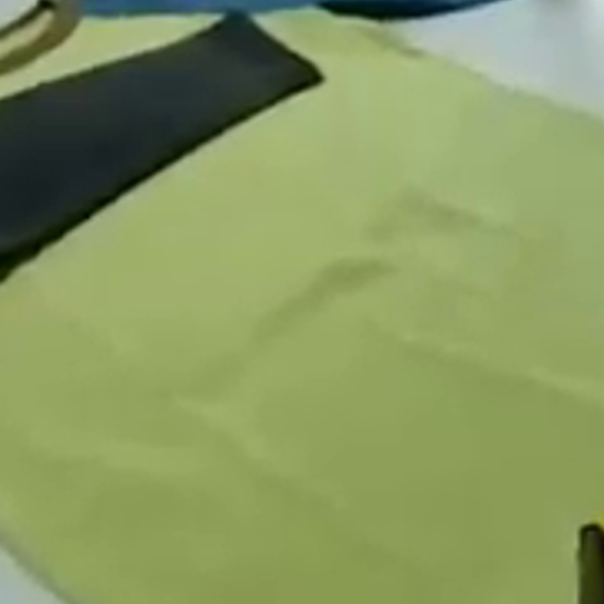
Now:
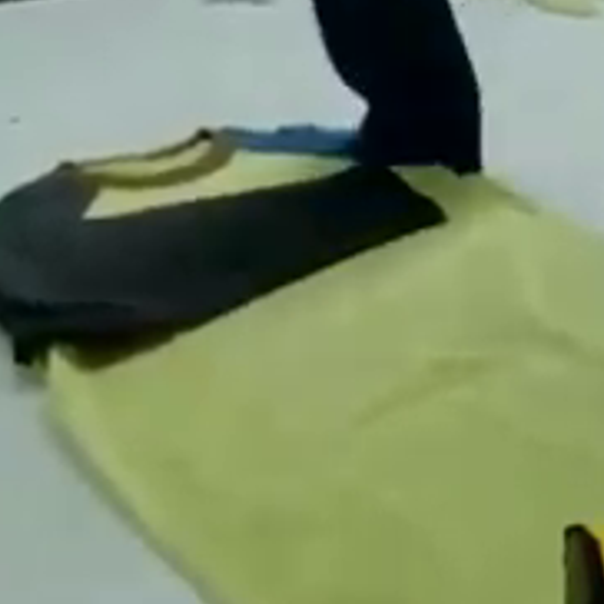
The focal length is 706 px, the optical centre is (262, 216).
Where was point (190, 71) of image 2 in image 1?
out of view
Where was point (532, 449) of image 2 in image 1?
[441, 371]
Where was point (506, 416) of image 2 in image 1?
[406, 329]
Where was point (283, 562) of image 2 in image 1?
[159, 555]
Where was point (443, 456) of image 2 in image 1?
[335, 391]
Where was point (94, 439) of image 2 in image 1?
out of view
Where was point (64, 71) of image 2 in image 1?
out of view
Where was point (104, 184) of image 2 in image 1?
out of view
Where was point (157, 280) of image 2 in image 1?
out of view
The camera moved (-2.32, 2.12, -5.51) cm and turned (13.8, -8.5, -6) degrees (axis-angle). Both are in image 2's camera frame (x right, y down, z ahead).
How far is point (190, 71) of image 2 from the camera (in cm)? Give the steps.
In image 1: out of view, so can't triangulate
Depth by eye ≈ 73.9 cm
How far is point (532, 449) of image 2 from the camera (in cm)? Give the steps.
In image 1: (441, 371)
Lens distortion: too large to triangulate
Depth by eye ≈ 26.3 cm
